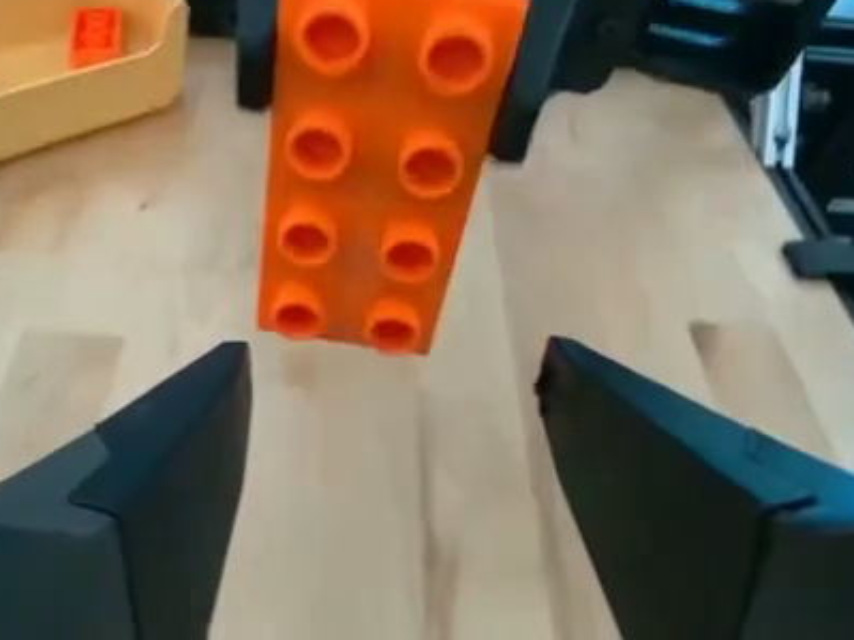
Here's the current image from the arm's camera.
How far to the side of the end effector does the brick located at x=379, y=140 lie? left by 0.4 cm
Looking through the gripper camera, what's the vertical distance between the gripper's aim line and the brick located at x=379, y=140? up by 3.8 cm
